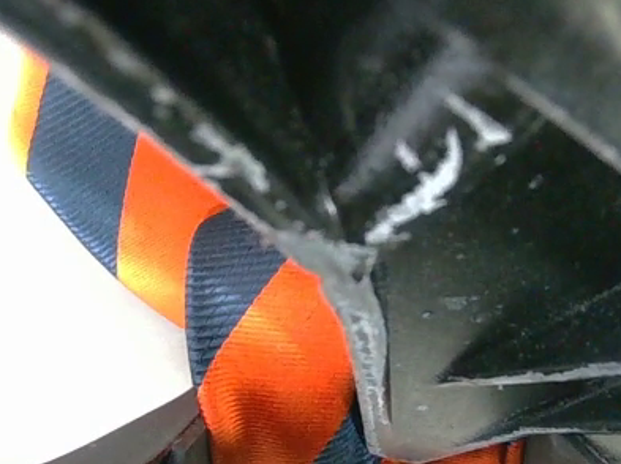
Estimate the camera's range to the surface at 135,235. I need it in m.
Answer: 0.14 m
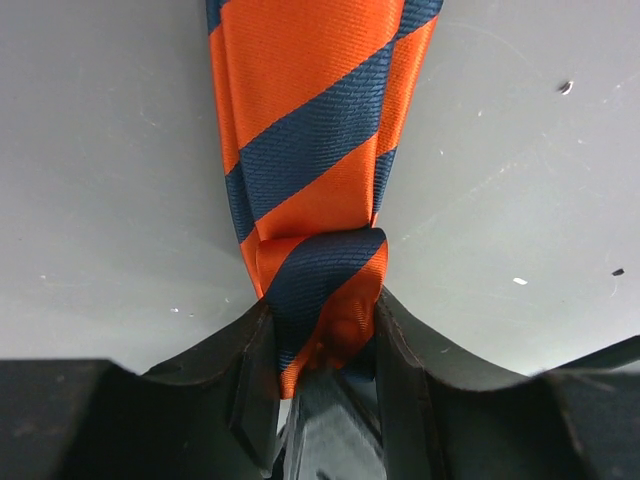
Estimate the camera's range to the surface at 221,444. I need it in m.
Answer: 0.06 m
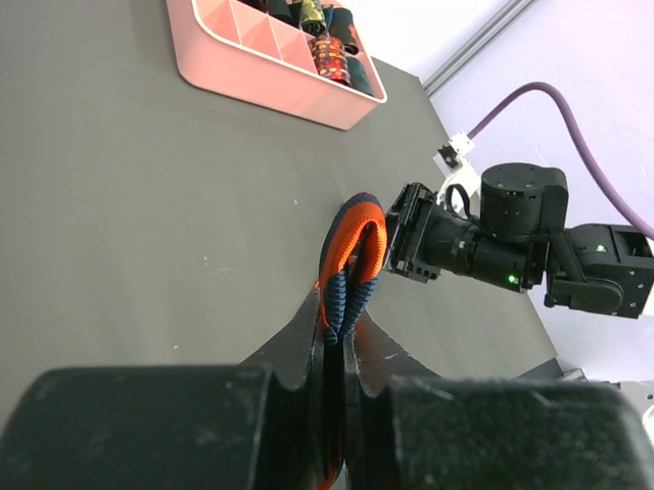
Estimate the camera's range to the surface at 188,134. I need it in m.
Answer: 0.45 m
